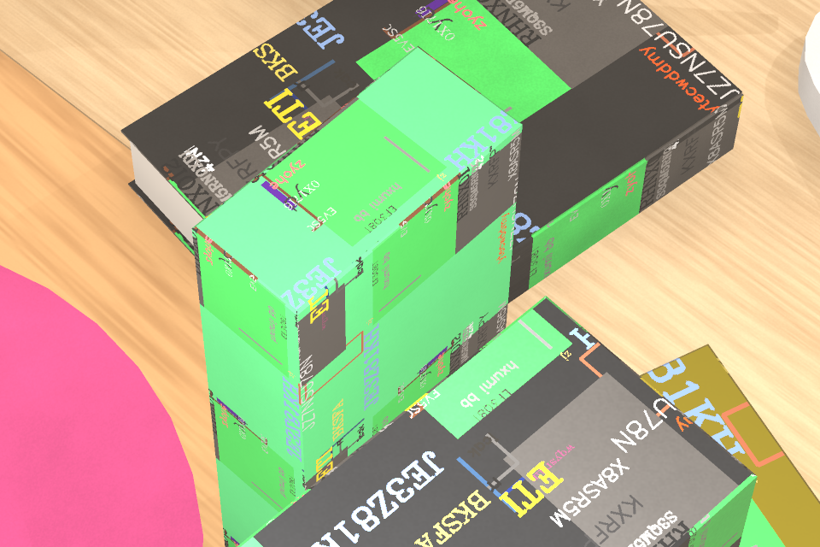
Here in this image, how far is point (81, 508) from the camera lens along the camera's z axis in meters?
0.786

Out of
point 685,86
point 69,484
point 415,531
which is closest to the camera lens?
point 415,531

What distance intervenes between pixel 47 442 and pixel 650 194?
0.222m

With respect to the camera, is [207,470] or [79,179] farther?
[79,179]

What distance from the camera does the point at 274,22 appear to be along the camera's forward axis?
0.908m

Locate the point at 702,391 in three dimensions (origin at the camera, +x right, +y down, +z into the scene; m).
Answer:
(0.074, 0.030, 0.638)

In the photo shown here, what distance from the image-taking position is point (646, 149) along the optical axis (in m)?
0.838

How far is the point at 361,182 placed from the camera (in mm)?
645

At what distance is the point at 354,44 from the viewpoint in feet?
2.828

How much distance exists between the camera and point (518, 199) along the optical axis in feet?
2.711

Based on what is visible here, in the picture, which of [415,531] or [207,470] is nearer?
[415,531]

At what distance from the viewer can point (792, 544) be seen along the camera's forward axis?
2.013ft

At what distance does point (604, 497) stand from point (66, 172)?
435 mm

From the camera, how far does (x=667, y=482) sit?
1.553 ft

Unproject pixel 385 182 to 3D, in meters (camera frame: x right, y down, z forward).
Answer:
(-0.006, -0.023, 0.645)

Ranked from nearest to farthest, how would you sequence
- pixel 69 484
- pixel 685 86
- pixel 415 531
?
pixel 415 531 → pixel 69 484 → pixel 685 86

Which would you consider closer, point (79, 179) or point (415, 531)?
point (415, 531)

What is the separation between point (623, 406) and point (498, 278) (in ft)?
0.751

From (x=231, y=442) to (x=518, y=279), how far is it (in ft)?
0.504

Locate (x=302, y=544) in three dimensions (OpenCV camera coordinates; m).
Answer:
(-0.020, 0.050, 0.465)

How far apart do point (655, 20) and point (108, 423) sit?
238 millimetres

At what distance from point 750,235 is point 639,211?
39 millimetres

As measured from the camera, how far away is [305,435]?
673 mm
